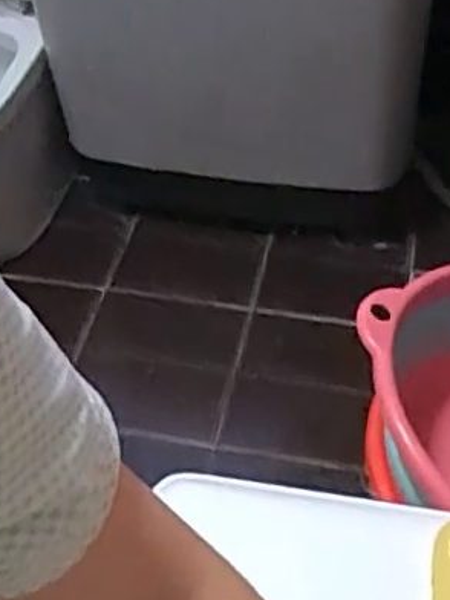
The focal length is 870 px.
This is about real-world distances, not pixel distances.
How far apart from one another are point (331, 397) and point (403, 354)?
2.210ft

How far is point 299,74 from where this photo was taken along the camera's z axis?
165.3cm

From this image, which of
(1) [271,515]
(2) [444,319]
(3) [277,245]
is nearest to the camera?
(1) [271,515]

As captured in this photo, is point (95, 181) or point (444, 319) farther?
point (95, 181)

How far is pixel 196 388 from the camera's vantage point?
5.871 ft

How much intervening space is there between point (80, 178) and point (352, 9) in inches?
29.53

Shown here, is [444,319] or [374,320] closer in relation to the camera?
[374,320]

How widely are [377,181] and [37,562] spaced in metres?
1.685

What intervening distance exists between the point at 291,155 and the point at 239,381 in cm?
48.8

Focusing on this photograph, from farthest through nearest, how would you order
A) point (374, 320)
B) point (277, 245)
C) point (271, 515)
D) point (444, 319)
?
point (277, 245) > point (444, 319) > point (374, 320) > point (271, 515)

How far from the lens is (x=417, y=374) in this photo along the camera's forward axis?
1028 millimetres

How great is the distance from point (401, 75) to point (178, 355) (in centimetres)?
72.6

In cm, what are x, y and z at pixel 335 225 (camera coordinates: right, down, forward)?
(24.7, -16.6, 191.4)

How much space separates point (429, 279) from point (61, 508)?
2.355 feet

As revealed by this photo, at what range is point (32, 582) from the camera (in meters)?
0.303

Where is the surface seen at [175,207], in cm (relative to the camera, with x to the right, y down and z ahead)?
(-10.9, -20.7, 193.0)

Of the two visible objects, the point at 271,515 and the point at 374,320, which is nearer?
the point at 271,515

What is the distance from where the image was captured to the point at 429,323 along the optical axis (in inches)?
39.31

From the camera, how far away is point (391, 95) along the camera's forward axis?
5.711ft

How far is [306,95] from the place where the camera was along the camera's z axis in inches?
67.32

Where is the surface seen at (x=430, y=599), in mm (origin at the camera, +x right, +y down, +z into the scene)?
(120, 170, 520)

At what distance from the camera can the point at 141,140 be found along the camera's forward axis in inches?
73.30

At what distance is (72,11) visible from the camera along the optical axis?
1649 millimetres
